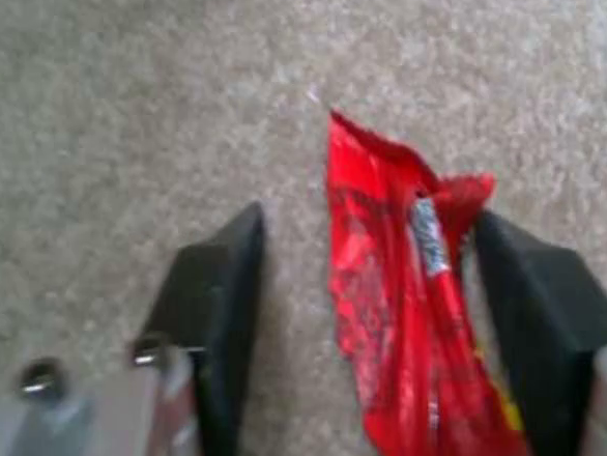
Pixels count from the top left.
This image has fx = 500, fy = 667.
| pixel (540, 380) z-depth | 0.09 metres |
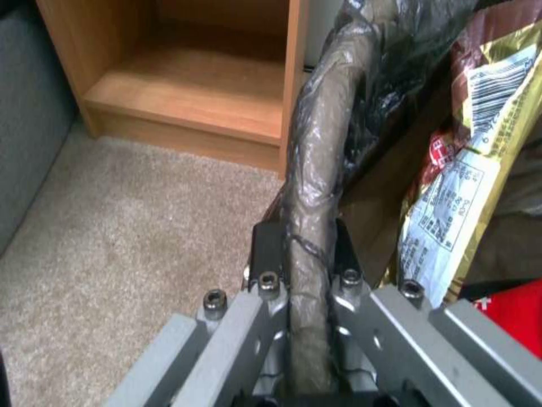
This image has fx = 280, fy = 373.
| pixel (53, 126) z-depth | 0.50 metres |
